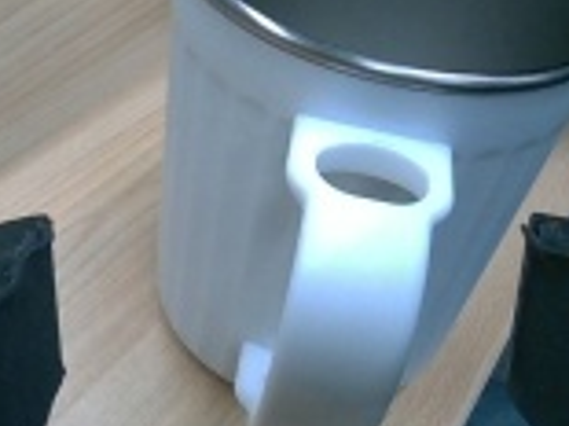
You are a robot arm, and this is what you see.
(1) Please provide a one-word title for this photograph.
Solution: Mug
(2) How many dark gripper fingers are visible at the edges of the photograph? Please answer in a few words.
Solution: Two gripper fingers
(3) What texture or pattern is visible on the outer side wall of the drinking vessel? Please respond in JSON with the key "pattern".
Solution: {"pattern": "vertical ridges"}
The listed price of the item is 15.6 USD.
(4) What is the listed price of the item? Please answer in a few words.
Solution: 15.6 USD
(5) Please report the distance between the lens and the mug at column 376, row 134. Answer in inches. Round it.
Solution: 6 in.
